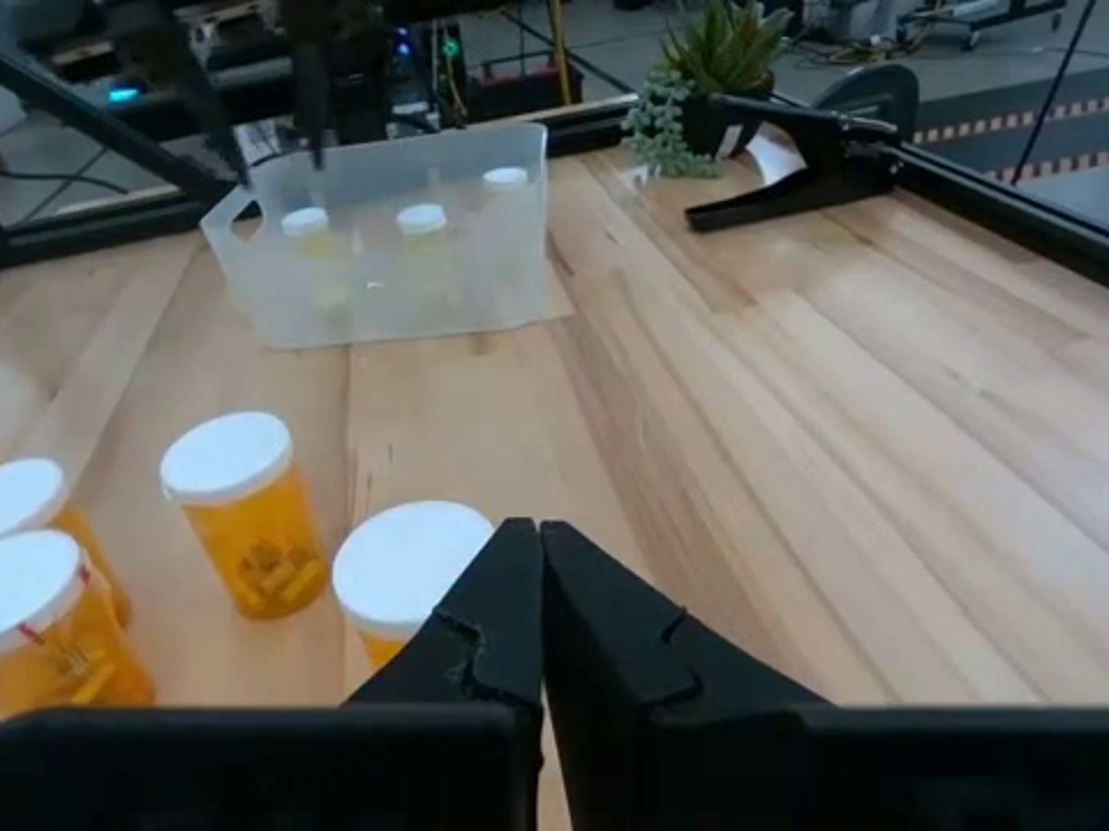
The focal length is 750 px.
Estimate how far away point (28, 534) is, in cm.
23.6
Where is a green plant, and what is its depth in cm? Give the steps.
Pixel: (726, 45)
Edges: (664, 47), (786, 47)
Size in the image = 786 - 664 = 122 px
Physical size: about 9.3 cm
Distance from the camera = focal length * physical size / size in the image = 750 * 9.3 / 122 = 57.2 cm
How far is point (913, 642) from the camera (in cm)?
23.1
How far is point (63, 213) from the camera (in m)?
0.705
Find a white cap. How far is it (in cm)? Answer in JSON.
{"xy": [403, 557], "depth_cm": 19.9}
